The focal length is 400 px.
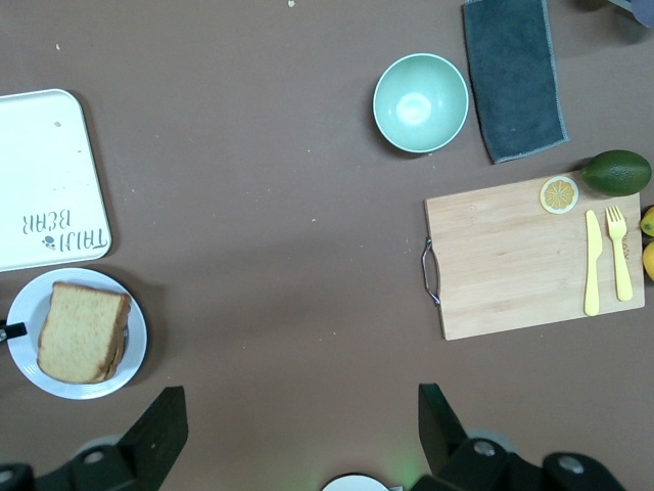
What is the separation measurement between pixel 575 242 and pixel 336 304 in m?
0.396

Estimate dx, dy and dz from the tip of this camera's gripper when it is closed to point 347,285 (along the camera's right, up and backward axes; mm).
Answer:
(42, -4, -489)

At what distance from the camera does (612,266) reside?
63.0 cm

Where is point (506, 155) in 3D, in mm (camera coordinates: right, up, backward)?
(273, 141, -608)

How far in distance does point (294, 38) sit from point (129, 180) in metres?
0.340

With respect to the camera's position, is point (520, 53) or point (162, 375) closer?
point (520, 53)

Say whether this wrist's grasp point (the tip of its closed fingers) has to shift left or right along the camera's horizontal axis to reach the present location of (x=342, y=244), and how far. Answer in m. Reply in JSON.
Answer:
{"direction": "right", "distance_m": 0.033}

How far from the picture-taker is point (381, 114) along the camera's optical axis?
1.899 feet

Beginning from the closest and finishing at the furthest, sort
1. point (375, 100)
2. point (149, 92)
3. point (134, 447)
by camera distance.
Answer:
point (134, 447) < point (375, 100) < point (149, 92)

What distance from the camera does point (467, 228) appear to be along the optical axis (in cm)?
62.5

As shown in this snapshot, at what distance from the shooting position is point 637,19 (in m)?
0.558

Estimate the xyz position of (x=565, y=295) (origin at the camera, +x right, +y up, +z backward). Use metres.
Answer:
(0.386, -0.078, -0.641)

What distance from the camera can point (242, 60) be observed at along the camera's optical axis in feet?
1.945

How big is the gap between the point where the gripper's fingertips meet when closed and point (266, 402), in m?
0.579

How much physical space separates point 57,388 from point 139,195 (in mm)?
359

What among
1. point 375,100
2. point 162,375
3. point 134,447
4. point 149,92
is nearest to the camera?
point 134,447

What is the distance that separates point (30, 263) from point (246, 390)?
0.421 meters

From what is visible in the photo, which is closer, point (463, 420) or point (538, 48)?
point (538, 48)

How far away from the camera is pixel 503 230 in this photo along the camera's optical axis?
24.60 inches

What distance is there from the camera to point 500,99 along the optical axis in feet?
1.950

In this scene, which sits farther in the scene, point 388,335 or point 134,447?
point 388,335

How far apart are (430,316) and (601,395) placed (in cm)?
33.4

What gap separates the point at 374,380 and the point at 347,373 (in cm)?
4.7

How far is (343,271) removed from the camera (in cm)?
64.9

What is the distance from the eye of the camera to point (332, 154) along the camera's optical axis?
61.6 cm

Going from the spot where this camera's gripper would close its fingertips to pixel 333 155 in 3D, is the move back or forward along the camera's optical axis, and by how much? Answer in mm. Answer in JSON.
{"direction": "forward", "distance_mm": 452}

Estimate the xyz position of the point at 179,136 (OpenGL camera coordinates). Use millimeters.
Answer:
(-234, 172, -614)
